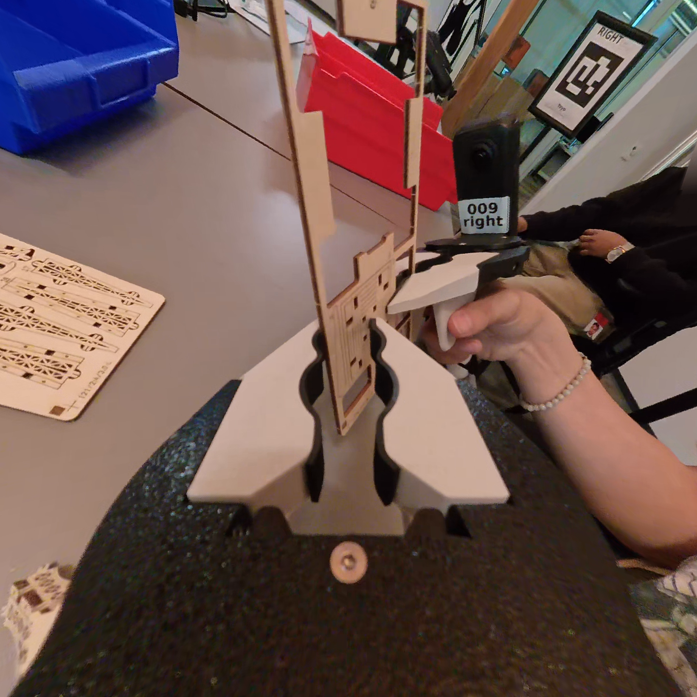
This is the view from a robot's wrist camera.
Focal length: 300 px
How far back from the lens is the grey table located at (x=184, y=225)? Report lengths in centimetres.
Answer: 25.0 centimetres.
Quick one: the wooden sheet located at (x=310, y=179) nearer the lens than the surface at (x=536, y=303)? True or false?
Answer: True.
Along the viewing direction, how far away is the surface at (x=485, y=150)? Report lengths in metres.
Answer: 0.225 metres.
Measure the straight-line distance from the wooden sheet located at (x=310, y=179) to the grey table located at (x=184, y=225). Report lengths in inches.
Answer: 8.0 inches.
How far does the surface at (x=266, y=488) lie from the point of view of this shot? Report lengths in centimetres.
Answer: 6.5 centimetres.
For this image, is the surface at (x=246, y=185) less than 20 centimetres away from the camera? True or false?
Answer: False.
